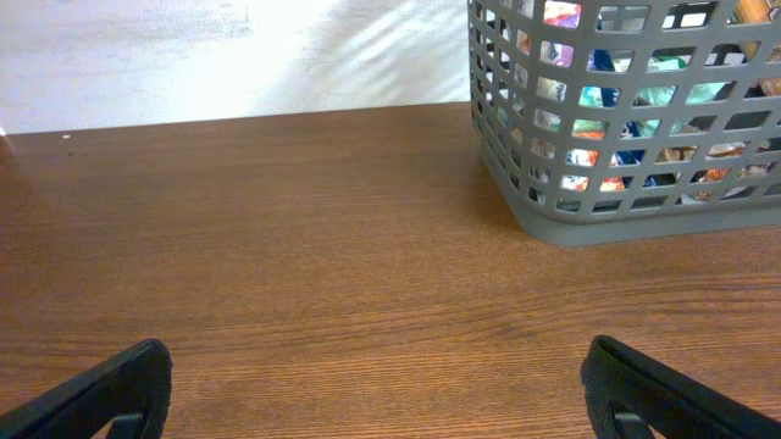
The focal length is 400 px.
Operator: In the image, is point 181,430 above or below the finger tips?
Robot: Below
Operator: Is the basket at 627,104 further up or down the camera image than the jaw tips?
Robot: Up
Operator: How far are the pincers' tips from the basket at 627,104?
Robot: Around 9.3 in
